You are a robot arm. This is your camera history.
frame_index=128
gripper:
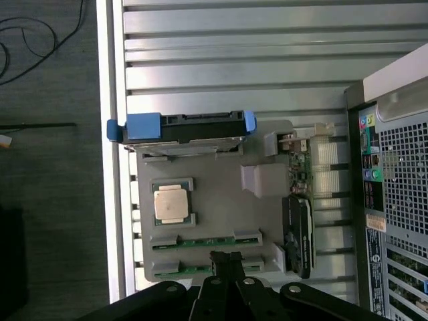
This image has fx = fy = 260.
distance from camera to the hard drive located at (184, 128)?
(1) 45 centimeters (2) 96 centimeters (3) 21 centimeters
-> (3)
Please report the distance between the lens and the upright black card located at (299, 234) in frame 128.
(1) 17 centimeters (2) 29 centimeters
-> (2)
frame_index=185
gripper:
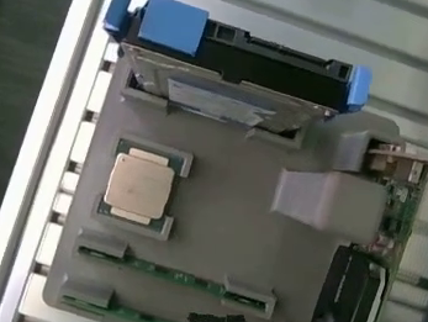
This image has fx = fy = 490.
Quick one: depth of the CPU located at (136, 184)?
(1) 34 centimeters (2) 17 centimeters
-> (1)
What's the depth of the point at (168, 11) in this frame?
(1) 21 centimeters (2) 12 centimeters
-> (1)
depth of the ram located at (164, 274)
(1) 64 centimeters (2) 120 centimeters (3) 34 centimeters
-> (3)
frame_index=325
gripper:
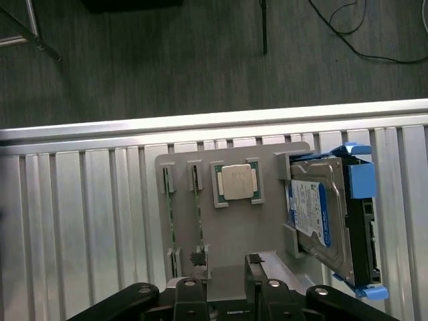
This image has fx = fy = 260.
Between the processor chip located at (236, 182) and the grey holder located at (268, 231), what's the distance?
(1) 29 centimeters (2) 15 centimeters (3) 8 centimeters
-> (3)
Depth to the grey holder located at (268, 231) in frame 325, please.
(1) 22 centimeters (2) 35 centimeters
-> (2)
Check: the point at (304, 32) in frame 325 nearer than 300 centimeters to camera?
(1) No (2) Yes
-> (2)
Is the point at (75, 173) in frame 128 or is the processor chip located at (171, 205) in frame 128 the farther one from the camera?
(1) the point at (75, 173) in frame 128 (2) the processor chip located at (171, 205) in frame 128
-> (1)
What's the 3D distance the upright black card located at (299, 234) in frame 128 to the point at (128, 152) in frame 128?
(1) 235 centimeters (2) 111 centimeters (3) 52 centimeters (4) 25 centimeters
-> (4)
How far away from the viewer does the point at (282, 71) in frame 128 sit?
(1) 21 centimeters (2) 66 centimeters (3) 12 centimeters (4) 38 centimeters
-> (4)
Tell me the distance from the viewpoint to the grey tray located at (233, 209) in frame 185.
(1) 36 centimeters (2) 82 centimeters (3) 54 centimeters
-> (1)
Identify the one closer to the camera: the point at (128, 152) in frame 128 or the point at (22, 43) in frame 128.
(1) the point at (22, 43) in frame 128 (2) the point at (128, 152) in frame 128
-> (2)
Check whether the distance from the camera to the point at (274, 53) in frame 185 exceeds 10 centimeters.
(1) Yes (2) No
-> (1)
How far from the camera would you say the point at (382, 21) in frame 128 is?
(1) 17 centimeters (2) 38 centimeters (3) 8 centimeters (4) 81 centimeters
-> (2)
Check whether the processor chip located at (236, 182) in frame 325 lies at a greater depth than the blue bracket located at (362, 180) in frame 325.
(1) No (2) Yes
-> (2)
